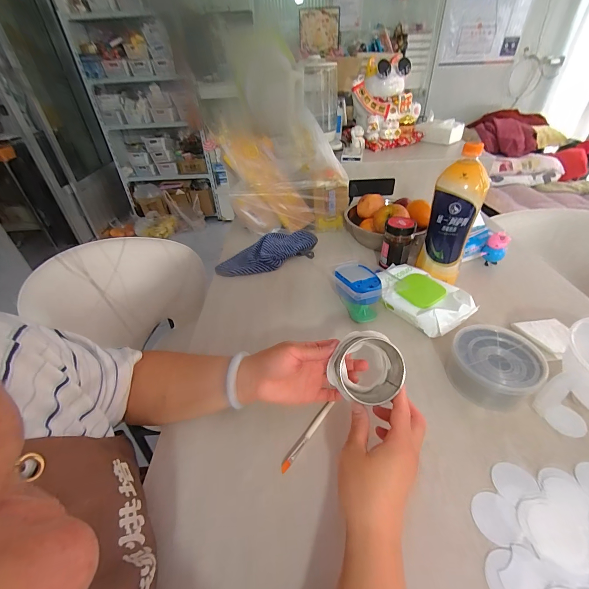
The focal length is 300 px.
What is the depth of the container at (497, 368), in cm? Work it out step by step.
Edges: (445, 369), (549, 369)
Actual size: about 15.6 cm
Size in pixels = 549 - 445 = 104 px
Distance from the camera = focal length * actual size / size in pixels = 300 * 15.6 / 104 = 45.0 cm
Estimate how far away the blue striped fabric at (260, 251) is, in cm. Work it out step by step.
Edges: (216, 273), (314, 234)
Actual size: about 26.6 cm
Size in pixels = sqrt((314 - 216)^2 + (273 - 234)^2) = 105 px
Distance from the camera = focal length * actual size / size in pixels = 300 * 26.6 / 105 = 76.0 cm
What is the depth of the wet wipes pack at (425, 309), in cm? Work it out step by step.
Edges: (381, 271), (459, 325)
Actual size: about 18.4 cm
Size in pixels = sqrt((459 - 381)^2 + (325 - 271)^2) = 95 px
Distance from the camera = focal length * actual size / size in pixels = 300 * 18.4 / 95 = 58.1 cm
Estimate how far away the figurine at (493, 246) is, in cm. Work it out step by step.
Edges: (504, 232), (486, 265)
Actual size: about 8.6 cm
Size in pixels = sqrt((504 - 486)^2 + (265 - 232)^2) = 38 px
Distance from the camera = focal length * actual size / size in pixels = 300 * 8.6 / 38 = 67.9 cm
